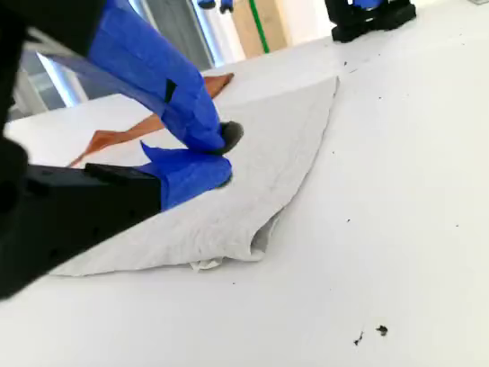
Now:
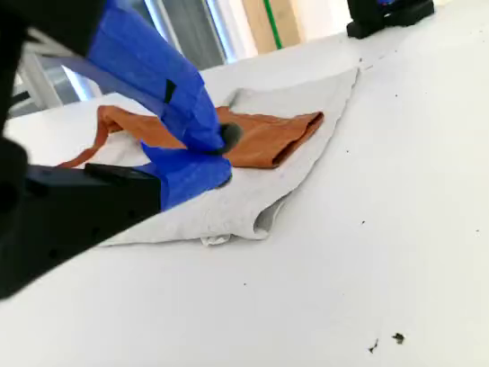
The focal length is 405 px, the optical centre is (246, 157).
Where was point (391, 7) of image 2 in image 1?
[374, 12]
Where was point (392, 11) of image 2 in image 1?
[375, 15]
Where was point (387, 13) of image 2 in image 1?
[370, 17]
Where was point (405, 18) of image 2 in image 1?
[388, 22]
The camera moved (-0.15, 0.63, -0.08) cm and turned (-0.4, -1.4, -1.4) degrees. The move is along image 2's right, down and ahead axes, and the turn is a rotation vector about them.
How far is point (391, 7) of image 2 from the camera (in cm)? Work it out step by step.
In image 1: (374, 12)
Lens distortion: small
Without the rotation = (374, 12) rotated by (0.4, 1.4, 1.4) degrees = (389, 11)
Disparity in y = 11 − 7 = 4 px, too small to triangulate
Depth by eye ≈ 58.6 cm
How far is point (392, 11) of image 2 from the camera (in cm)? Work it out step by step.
In image 1: (375, 15)
Lens distortion: small
Without the rotation = (375, 15) rotated by (0.4, 1.4, 1.4) degrees = (390, 14)
Disparity in y = 14 − 11 = 3 px, too small to triangulate
Depth by eye ≈ 58.8 cm
